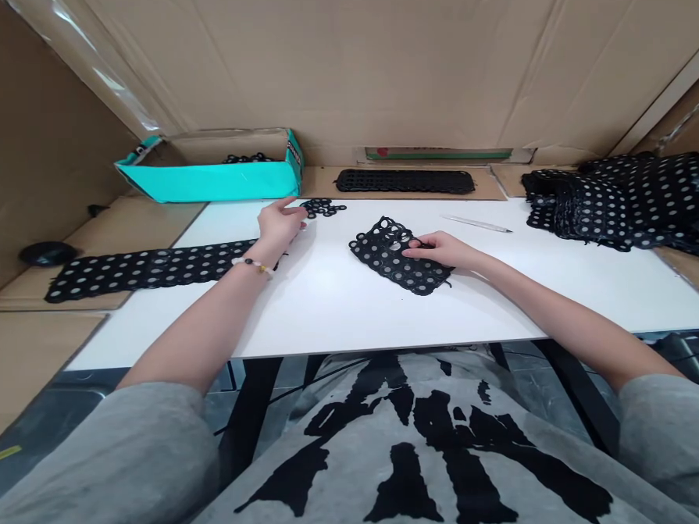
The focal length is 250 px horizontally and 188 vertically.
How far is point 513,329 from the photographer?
0.992 ft

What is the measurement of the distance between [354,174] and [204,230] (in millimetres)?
350

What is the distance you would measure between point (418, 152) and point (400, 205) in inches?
10.71

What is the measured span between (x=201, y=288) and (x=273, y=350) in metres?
0.18

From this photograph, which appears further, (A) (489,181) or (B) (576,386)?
(A) (489,181)

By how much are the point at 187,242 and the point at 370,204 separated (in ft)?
1.14

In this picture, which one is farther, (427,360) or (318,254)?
(318,254)

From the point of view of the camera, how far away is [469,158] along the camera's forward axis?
2.190 feet

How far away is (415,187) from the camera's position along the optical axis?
0.55 metres

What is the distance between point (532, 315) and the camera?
0.958 feet

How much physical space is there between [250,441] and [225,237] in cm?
42.0

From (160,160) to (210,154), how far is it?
0.317 ft

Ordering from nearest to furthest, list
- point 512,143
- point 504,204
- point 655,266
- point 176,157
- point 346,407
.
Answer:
point 346,407 → point 655,266 → point 504,204 → point 512,143 → point 176,157

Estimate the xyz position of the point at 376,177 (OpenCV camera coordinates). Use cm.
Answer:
(6.6, -26.2, 59.3)

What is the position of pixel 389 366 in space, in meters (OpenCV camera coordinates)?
(0.060, 0.205, 0.362)

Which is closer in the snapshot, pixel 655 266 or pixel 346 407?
pixel 346 407

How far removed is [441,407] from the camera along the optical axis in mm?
269

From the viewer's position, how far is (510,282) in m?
0.30

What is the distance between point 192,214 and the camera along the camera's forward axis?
0.57m

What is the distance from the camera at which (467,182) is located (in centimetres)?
55.2

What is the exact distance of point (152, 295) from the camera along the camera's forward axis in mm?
423

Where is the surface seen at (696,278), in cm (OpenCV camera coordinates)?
(56.8, 3.6, 31.0)

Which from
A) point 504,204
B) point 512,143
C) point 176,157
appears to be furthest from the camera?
point 176,157
